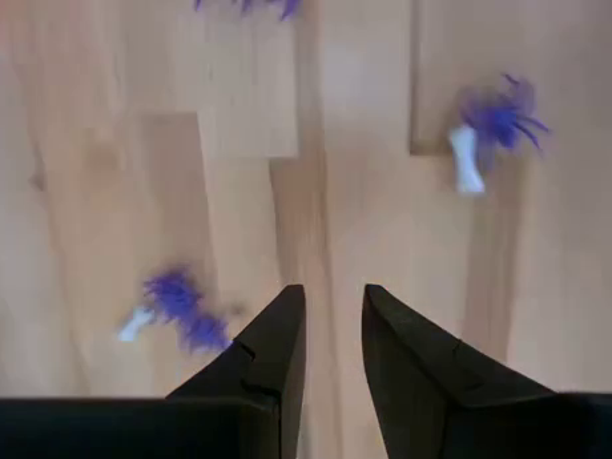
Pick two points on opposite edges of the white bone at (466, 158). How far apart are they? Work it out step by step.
Physical span: about 2.6 cm
Edges: (461, 127), (472, 195)
Span in the image = sqrt((472 - 461)^2 + (195 - 127)^2) = 69 px
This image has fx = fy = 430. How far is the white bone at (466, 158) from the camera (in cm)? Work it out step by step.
Depth = focal length * physical span / span in the image = 430 * 2.6 / 69 = 16.2 cm
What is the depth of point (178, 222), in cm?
20.2
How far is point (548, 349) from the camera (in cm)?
17.8
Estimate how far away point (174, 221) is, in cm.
20.2
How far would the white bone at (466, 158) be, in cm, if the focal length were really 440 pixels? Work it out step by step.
Depth = focal length * physical span / span in the image = 440 * 2.6 / 69 = 16.6 cm
